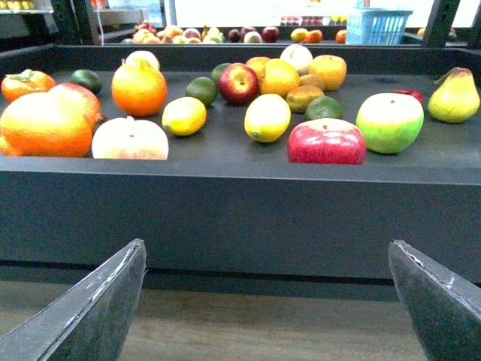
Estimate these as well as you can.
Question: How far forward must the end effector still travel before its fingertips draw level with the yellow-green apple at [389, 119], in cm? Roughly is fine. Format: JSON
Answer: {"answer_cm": 29}

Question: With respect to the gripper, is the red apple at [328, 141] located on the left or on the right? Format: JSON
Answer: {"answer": "right"}

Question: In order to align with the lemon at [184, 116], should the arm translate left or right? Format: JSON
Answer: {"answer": "left"}

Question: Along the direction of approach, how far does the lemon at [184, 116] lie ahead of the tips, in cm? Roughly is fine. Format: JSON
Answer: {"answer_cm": 36}

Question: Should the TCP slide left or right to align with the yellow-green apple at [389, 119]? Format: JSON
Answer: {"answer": "right"}

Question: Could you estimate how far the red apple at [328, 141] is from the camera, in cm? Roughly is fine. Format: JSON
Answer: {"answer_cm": 29}

